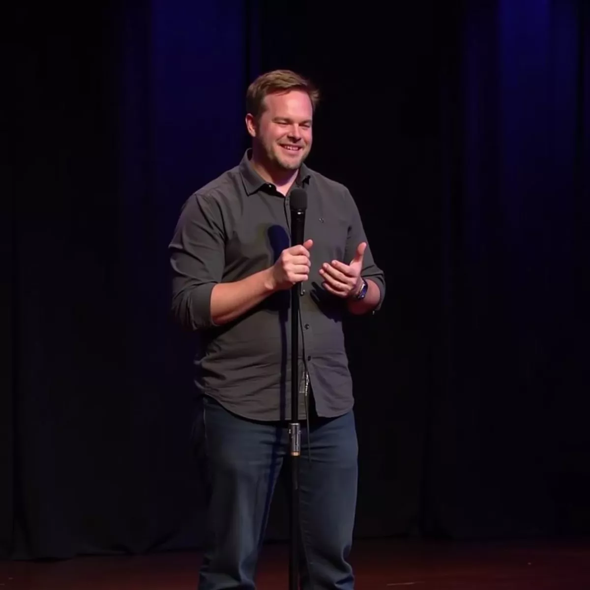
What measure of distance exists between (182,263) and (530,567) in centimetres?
352

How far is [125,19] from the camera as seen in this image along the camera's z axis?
7.62 m

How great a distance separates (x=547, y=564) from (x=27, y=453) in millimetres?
2023

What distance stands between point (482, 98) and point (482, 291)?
82cm

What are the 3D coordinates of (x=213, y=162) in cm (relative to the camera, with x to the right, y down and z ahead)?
(-32, -52, 785)

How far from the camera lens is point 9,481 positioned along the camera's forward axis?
7523 mm

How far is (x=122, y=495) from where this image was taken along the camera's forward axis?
773cm

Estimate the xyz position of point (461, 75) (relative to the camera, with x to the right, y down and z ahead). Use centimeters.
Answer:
(70, -92, 848)

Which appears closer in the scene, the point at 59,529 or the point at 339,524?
the point at 339,524

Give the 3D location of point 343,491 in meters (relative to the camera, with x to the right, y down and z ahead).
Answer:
(0.11, 0.44, 4.48)

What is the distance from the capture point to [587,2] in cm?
874

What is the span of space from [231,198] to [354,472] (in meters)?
0.68

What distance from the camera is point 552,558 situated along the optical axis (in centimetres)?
791

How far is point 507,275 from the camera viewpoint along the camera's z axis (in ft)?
28.2

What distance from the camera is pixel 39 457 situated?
7.55 m

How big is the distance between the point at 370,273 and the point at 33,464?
9.71ft

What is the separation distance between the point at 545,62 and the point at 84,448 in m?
2.62

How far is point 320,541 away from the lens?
4434 millimetres

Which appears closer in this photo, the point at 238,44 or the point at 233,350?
the point at 233,350

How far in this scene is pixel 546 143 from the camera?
8.65m
